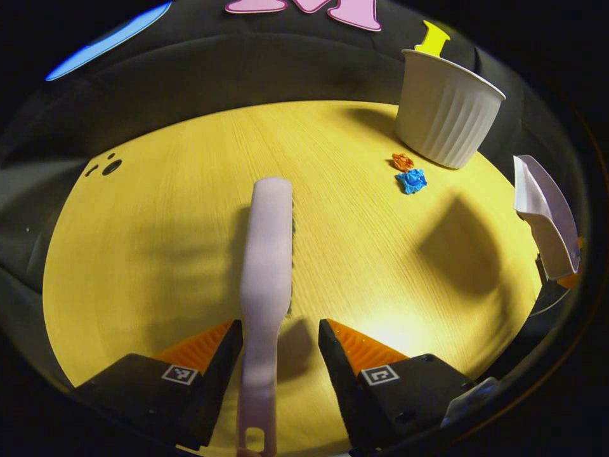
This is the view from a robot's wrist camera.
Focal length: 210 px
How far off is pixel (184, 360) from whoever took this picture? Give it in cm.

I'd estimate 6.9 cm.

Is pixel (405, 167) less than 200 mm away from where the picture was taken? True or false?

False.

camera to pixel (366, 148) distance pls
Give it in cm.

Maybe 31.3 cm.

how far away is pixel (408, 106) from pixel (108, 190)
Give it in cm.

The distance is about 57.4 cm.

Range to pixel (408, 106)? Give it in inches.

Estimated at 10.9 in.

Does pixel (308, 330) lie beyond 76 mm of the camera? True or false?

True.

